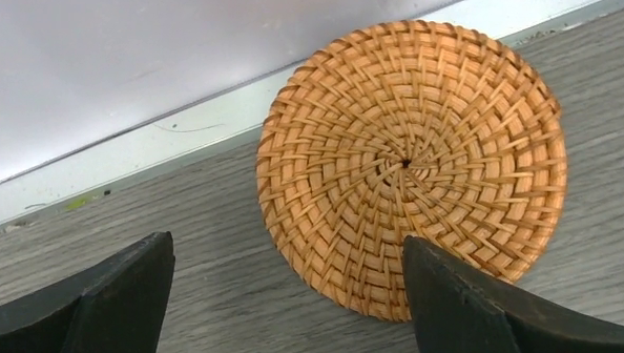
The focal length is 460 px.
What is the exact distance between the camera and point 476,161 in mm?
153

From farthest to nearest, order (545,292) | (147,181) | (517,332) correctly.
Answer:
(147,181) → (545,292) → (517,332)

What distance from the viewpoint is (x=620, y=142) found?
0.482 ft

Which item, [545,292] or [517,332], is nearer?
[517,332]

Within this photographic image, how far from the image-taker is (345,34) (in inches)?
6.91

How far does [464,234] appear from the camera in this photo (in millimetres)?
149

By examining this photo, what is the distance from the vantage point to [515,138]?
0.495 feet

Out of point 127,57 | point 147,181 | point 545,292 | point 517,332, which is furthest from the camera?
point 147,181

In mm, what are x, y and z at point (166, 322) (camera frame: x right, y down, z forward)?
(-56, 56, 169)

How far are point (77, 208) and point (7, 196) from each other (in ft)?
0.13

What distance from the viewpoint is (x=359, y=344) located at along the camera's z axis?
152mm

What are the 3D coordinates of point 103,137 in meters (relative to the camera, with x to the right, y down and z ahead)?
(-0.088, -0.017, 0.189)

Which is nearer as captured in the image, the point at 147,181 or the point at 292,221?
the point at 292,221

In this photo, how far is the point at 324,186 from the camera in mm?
163

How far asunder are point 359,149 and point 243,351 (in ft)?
0.27

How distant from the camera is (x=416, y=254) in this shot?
5.33 inches

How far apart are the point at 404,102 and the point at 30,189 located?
16.4 centimetres

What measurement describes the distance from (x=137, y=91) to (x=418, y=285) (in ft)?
0.41

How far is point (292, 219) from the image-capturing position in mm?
163

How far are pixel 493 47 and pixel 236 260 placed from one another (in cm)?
11.7

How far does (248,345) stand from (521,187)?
0.11 meters

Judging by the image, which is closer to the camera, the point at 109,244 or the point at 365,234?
the point at 365,234

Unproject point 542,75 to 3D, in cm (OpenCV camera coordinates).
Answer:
(7.8, -3.4, 15.7)
